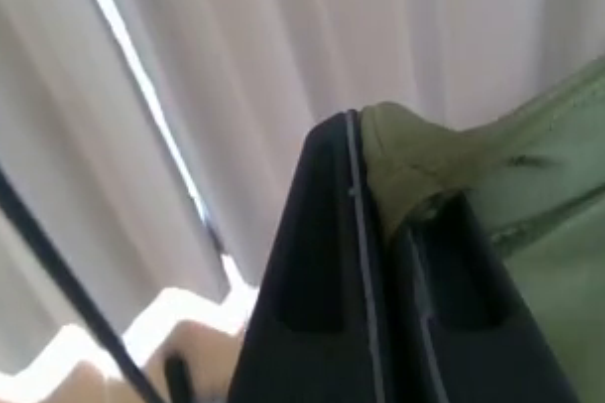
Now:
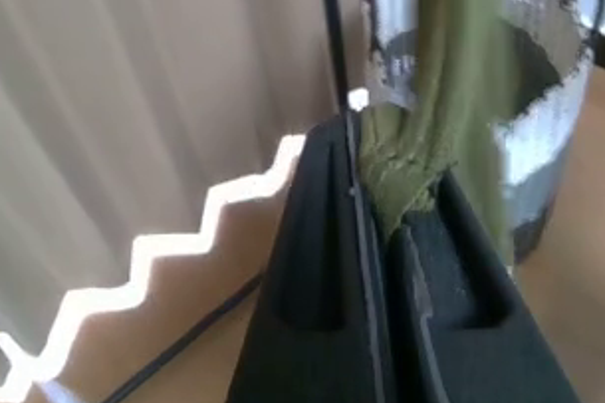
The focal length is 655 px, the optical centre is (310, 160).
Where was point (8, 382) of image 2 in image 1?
[226, 303]
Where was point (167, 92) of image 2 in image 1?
[437, 64]
